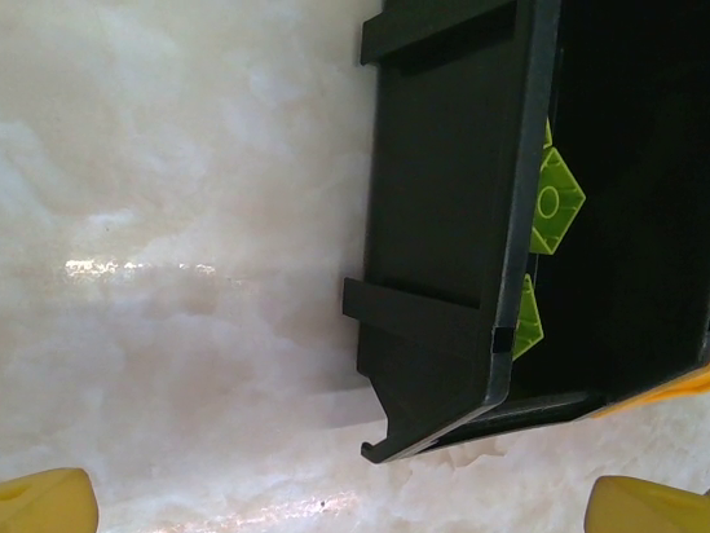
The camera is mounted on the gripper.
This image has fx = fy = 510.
- Distance and direction, both horizontal and vertical, from the gripper's aim to the black container at pixel 645,86 in cm? Round it. Write numbers in words.
- right twelve centimetres, then up seven centimetres
- fingertips to the black container at pixel 645,86, forward component along the tool axis only in cm? Round it. Write numbers in words.
- sixteen centimetres
